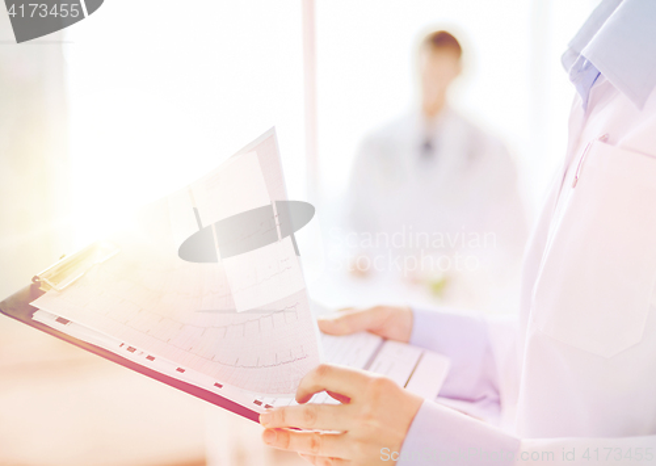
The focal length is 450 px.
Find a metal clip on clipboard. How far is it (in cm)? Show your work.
Position in the image: (74, 267)
Endpoints: (40, 285), (114, 246)
Span in the image = √((114 - 40)² + (285 - 246)²) = 84 px
True span ≈ 8.2 cm
Depth = focal length · true span / span in the image = 450 · 8.2 / 84 = 43.9 cm
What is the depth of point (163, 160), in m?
0.73
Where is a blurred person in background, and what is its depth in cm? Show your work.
Position in the image: (437, 193)
Endpoints: (424, 38), (450, 301)
Span in the image = √((450 - 424)² + (301 - 38)²) = 264 px
True span ≈ 85.1 cm
Depth = focal length · true span / span in the image = 450 · 85.1 / 264 = 145.1 cm
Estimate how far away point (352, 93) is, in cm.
129.4
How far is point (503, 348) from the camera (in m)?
0.63
